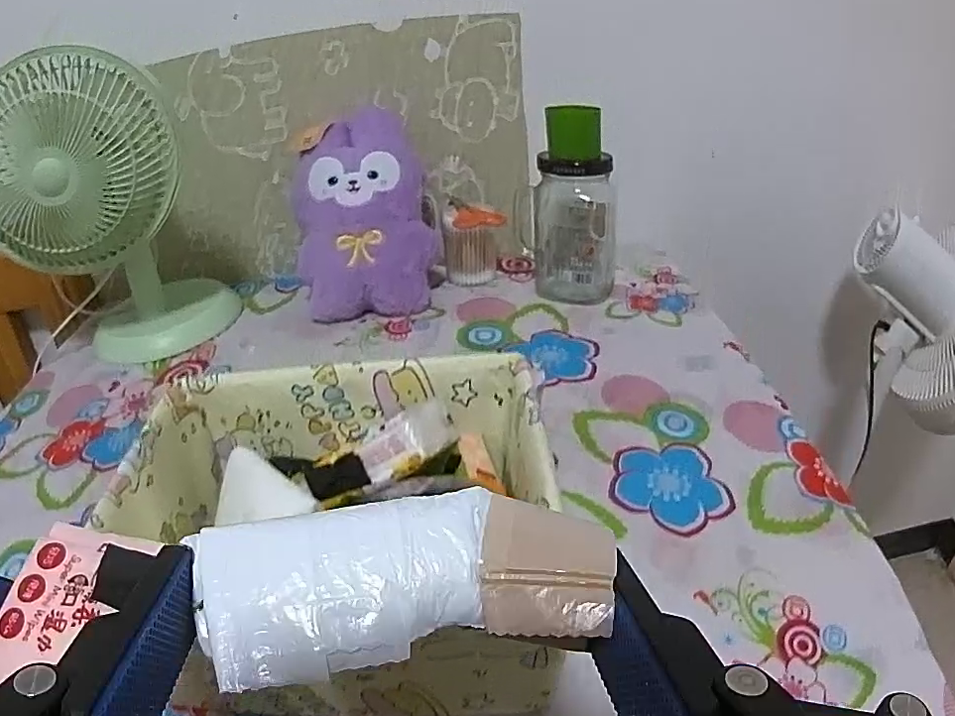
**Question:** In the photo, is the fabric box at x=320, y=410 right or left of the green lid?
**Answer:** left

**Question:** Can you tell me if the plush toy is narrow enough for a gripper that opens to 6cm? Write 1 for yes and 0 for no.
**Answer:** 0

**Question:** Would a person carrying the green lid over to the plush toy have to move it toward the right or the left side of the photo?
**Answer:** left

**Question:** Which direction in the image, down or up, should the fabric box at x=320, y=410 be moved toward the plush toy?
**Answer:** up

**Question:** Picture-wise, does getting the green lid to the plush toy require moving it down or up?
**Answer:** down

**Question:** If the gripper picked up the fabric box at x=320, y=410, would it bring it closer to the camera or farther from the camera to place it at the green lid?
**Answer:** farther

**Question:** Thinking about the fabric box at x=320, y=410, would the plush toy need to go farther away from the camera or closer to the camera to end up in the same spot?
**Answer:** closer

